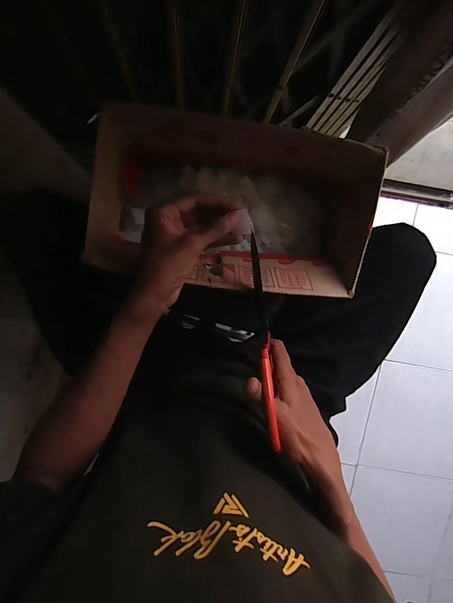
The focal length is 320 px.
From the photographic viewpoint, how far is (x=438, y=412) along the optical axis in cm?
118.4

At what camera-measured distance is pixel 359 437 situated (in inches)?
43.85

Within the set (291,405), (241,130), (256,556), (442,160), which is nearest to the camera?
(256,556)

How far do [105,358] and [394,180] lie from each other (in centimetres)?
119.8

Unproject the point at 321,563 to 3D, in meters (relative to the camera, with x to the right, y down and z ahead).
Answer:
(0.068, 0.191, 0.227)

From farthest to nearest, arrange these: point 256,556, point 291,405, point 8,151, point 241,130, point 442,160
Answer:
1. point 442,160
2. point 8,151
3. point 241,130
4. point 291,405
5. point 256,556

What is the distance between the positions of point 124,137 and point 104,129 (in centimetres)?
3.0

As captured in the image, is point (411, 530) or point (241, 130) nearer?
point (241, 130)

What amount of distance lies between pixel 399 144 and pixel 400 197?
74.8 centimetres

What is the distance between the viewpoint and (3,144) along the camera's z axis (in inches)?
18.24

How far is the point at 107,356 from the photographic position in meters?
0.296

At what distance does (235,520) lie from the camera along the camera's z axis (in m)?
0.219

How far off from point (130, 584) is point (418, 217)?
125.1 cm

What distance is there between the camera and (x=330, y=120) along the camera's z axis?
70.6 centimetres

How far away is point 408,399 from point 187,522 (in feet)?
3.886

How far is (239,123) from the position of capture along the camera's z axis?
1.179 ft

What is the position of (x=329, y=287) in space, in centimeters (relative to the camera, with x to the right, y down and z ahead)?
(11.8, -1.6, 37.5)

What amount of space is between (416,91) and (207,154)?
235 millimetres

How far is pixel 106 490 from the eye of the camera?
0.244m

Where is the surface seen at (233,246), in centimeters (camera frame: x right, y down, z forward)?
(0.8, -7.4, 43.7)

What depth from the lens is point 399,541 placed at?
1.201 meters

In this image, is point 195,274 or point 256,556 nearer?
point 256,556

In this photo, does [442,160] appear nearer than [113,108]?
No
